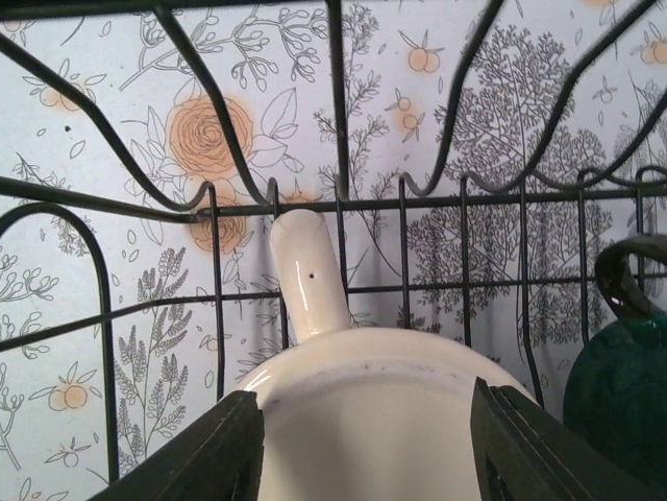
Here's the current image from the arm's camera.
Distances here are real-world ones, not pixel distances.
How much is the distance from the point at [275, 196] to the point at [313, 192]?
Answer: 1.7 cm
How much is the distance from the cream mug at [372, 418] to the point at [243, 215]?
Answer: 13.0 cm
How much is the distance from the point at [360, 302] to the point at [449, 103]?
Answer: 10.3 cm
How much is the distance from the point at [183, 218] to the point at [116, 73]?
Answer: 7.5 cm
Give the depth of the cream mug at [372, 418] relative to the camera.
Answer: 10.8 cm
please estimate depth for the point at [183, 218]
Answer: 21.2 cm
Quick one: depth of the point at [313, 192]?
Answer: 21.3 cm
